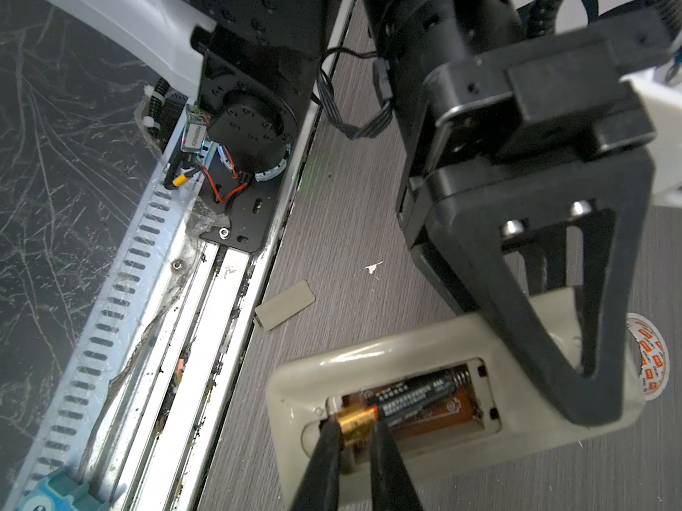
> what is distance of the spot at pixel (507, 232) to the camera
About 92 mm.
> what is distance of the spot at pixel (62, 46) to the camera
About 322 mm.
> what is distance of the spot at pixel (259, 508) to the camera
About 268 mm.
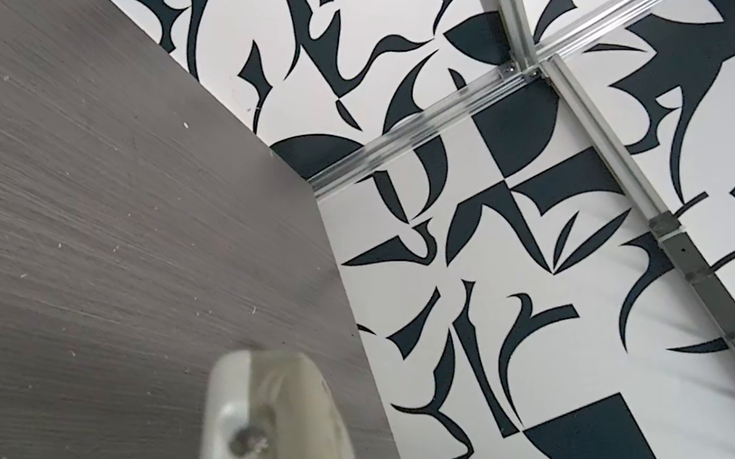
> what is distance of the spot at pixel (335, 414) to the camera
About 82 mm.
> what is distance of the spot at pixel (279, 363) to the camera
About 83 mm.
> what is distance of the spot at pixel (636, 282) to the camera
About 869 mm.
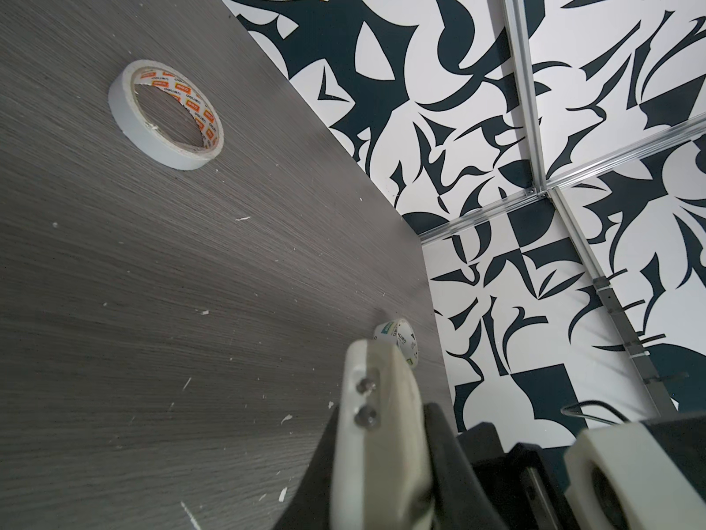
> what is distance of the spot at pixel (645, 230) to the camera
About 697 mm.
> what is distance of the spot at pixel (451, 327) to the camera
About 908 mm.
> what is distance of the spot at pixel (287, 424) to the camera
About 328 mm.
